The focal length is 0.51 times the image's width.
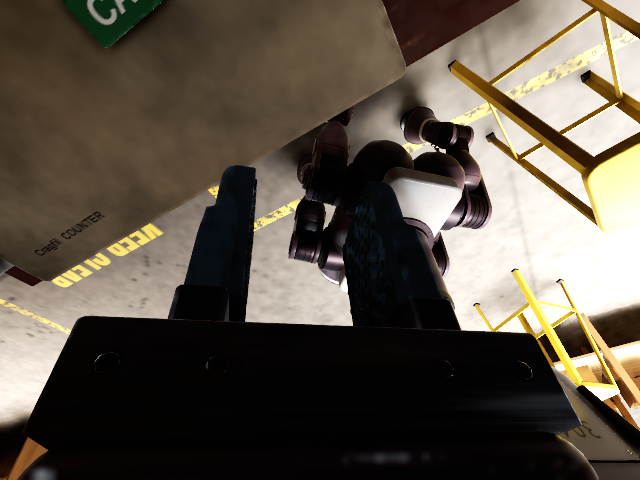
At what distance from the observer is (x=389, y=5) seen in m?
0.30

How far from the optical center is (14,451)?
11.612 ft

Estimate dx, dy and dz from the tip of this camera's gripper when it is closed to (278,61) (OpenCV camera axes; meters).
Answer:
(-0.019, -0.098, 0.075)

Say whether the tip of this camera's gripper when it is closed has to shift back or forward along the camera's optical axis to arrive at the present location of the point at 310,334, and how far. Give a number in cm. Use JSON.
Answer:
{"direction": "back", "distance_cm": 6.4}

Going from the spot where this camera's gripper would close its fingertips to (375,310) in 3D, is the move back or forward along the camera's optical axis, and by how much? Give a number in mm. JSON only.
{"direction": "back", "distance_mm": 30}

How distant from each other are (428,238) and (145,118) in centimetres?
75.7

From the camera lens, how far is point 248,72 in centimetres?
20.9

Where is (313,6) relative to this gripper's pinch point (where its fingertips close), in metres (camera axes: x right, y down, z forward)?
(0.002, -0.119, 0.057)

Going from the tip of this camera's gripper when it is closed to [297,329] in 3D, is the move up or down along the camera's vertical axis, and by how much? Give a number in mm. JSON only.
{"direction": "down", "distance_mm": 28}

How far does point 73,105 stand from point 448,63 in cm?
121.9

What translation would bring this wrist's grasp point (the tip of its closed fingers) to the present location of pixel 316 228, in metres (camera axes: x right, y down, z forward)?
(-0.005, -0.025, 0.916)

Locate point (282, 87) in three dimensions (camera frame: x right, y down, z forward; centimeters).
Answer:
(-2.4, -9.7, 21.7)

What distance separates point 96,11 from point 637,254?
8.541ft

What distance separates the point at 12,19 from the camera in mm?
184

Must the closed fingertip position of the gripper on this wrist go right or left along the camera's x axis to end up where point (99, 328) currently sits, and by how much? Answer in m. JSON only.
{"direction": "left", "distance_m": 0.033}

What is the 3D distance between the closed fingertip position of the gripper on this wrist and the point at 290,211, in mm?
1440

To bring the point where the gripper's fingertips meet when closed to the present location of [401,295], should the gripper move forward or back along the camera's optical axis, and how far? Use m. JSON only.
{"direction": "back", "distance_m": 0.044}

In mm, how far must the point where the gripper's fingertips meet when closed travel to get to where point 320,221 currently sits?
882

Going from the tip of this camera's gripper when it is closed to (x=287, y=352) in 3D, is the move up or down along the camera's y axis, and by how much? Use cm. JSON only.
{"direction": "down", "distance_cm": 3.1}

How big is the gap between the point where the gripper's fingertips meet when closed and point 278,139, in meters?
0.13
